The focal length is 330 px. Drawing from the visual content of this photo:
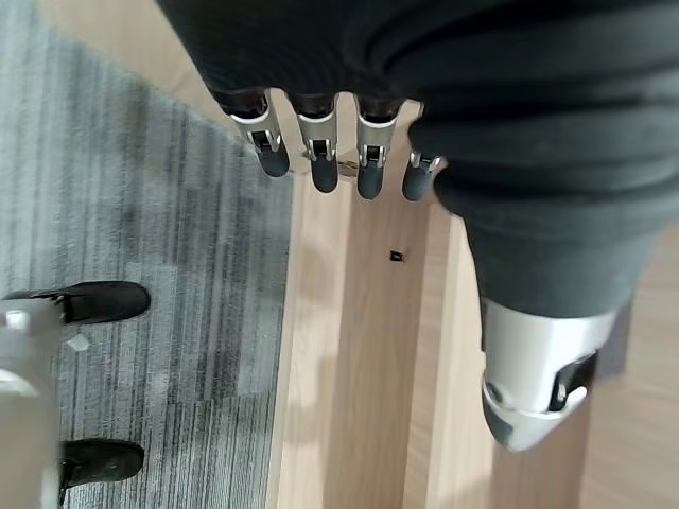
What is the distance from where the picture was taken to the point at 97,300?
499 millimetres

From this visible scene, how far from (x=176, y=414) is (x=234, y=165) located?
0.480 meters

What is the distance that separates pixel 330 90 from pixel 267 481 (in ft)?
2.714

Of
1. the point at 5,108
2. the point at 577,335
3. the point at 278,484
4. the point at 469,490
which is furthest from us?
the point at 278,484

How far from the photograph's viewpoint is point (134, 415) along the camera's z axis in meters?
0.584

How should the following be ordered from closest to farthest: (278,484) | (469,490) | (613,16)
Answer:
1. (613,16)
2. (469,490)
3. (278,484)

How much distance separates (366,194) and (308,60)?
0.365ft

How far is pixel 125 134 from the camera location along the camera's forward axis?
1.814 ft

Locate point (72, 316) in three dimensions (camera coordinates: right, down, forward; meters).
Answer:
(-0.386, 0.061, 0.472)

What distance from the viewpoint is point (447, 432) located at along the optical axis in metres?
0.362

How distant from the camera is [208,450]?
0.654 m

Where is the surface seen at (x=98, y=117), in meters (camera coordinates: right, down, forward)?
(-0.395, -0.249, 0.533)

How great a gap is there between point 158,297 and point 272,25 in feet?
2.054

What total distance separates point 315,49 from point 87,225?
62.1 cm

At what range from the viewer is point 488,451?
0.403 meters

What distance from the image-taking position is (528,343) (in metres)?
0.065

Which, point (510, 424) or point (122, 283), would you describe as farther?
point (122, 283)

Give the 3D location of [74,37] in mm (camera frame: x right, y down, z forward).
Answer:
(-401, -348, 488)

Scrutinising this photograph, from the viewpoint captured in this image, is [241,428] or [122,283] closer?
[122,283]

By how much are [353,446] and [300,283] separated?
0.405 m

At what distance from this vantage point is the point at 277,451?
2.283 feet

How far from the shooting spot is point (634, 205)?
47 mm

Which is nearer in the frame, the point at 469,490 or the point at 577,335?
the point at 577,335
